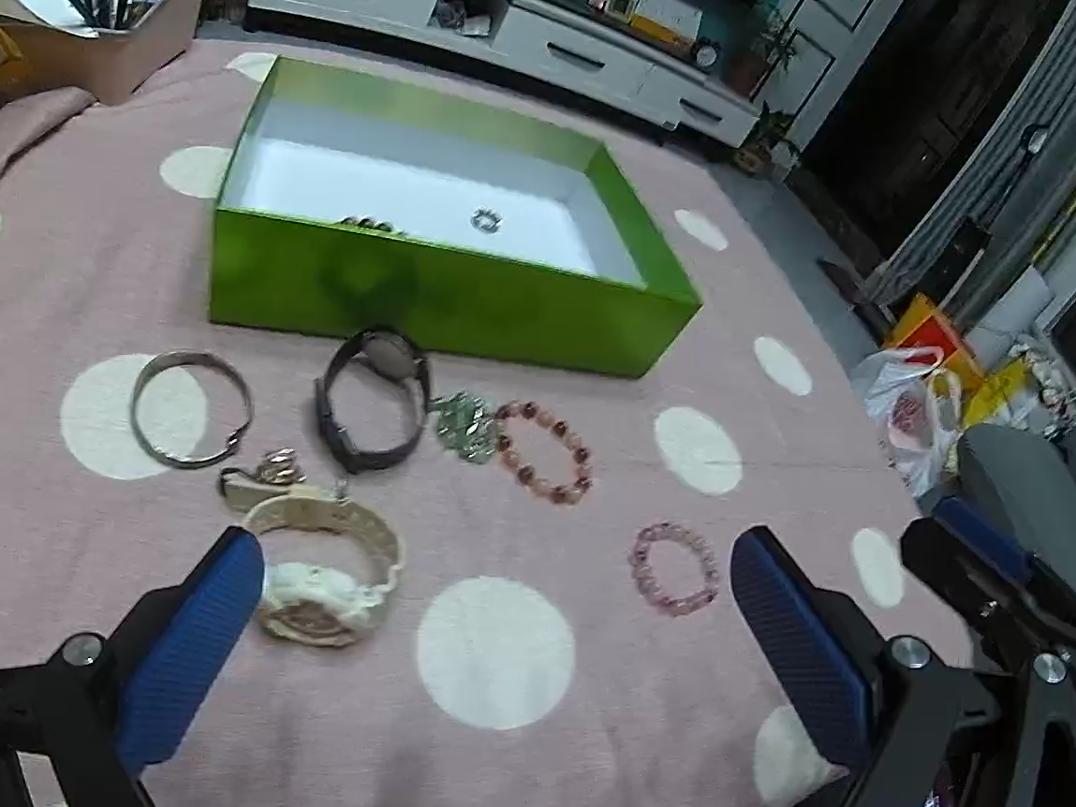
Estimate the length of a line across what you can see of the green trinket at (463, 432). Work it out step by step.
True span ≈ 3.5 cm
Opposite edges: (463, 391), (463, 460)
Span in the image = 460 - 391 = 69 px
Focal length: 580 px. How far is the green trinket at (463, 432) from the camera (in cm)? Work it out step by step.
Depth = focal length × true span / span in the image = 580 × 3.5 / 69 = 29.4 cm
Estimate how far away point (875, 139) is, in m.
2.483
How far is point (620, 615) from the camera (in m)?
0.258
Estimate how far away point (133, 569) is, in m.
0.183
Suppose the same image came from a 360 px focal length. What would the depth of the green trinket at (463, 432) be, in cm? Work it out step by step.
Depth = focal length × true span / span in the image = 360 × 3.5 / 69 = 18.3 cm
